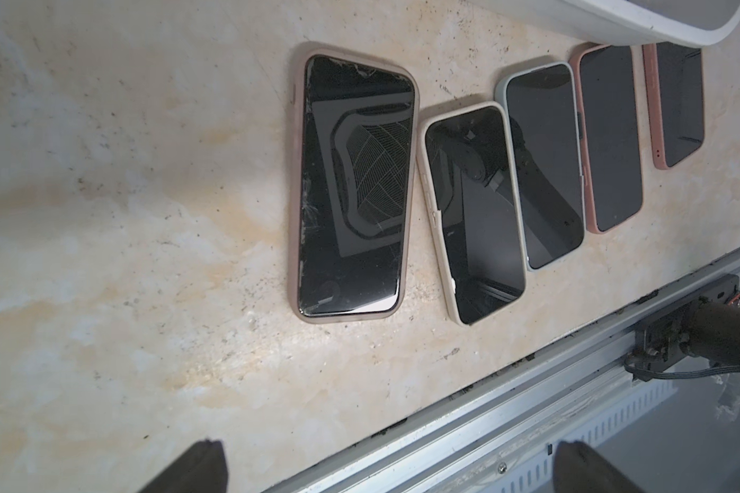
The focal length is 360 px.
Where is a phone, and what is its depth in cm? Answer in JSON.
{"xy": [354, 95], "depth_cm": 21.6}
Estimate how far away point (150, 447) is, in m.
0.20
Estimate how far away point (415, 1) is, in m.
0.23
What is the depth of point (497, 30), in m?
0.26
